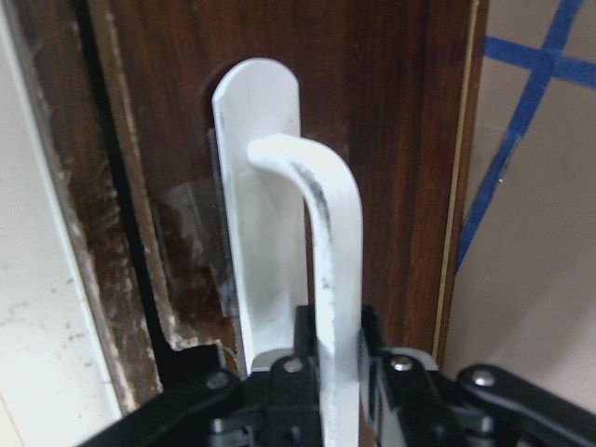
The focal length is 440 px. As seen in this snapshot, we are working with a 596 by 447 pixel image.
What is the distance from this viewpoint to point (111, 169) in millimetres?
113

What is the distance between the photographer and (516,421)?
0.094 metres

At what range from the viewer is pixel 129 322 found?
0.422 feet

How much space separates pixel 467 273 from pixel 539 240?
0.051 m

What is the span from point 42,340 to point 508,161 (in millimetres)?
221

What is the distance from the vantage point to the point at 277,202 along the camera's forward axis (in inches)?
5.11

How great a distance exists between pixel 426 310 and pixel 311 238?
0.486ft

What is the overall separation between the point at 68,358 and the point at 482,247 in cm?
21.9

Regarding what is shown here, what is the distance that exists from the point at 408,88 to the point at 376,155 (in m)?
0.033

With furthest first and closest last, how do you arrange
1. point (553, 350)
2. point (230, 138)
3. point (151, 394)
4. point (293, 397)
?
point (553, 350) → point (151, 394) → point (230, 138) → point (293, 397)

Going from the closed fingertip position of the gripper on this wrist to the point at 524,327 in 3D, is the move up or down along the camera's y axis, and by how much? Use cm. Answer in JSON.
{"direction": "down", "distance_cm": 2.3}

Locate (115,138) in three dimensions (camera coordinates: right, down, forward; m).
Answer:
(-0.048, -0.021, 0.111)

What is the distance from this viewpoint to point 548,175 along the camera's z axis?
21.8 centimetres

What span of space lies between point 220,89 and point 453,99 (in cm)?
14.4

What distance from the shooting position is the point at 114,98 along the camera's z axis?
0.103 meters

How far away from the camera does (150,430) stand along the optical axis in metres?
0.087

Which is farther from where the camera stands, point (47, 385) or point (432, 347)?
point (432, 347)

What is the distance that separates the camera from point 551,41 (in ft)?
0.649

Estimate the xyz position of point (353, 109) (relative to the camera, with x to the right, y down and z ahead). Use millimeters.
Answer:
(18, -43, 166)

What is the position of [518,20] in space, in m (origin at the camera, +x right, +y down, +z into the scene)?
(0.101, -0.095, 0.205)

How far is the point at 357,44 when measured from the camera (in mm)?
155

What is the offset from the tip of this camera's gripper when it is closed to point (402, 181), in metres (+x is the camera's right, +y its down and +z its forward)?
(0.035, -0.058, 0.050)

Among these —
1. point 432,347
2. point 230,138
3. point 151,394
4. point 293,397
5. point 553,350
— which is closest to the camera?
point 293,397

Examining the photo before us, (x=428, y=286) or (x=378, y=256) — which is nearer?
(x=378, y=256)

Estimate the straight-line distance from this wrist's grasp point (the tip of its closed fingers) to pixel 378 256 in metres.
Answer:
0.064

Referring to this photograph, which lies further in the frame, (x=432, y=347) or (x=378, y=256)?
(x=432, y=347)

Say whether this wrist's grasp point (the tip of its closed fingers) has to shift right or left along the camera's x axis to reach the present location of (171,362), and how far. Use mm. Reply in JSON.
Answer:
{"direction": "left", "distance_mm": 55}
